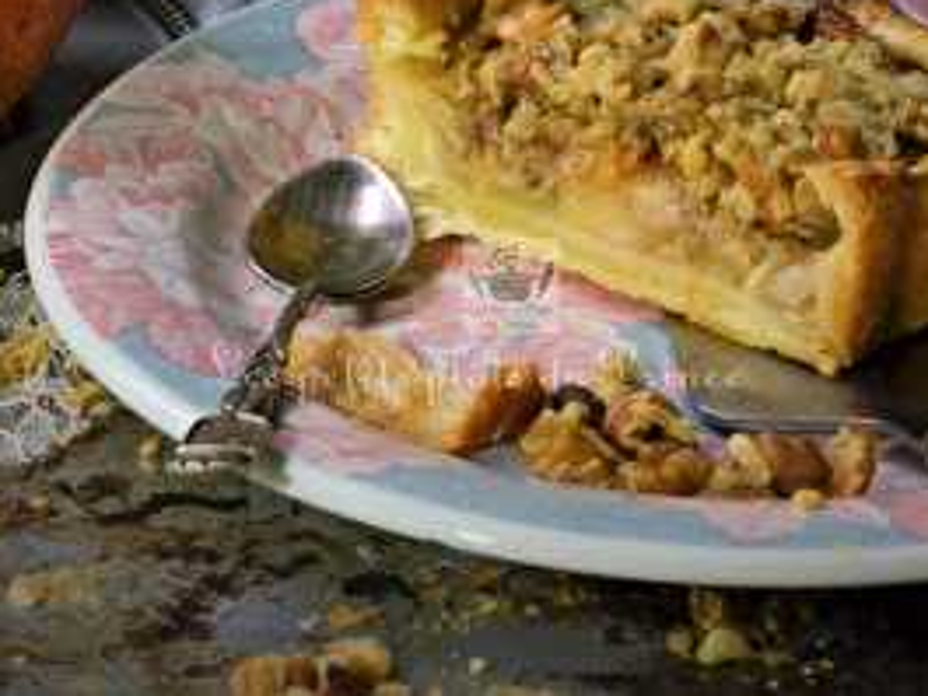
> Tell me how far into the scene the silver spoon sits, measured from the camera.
21.7in
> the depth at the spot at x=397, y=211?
22.0in
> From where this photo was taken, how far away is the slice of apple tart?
21.2in
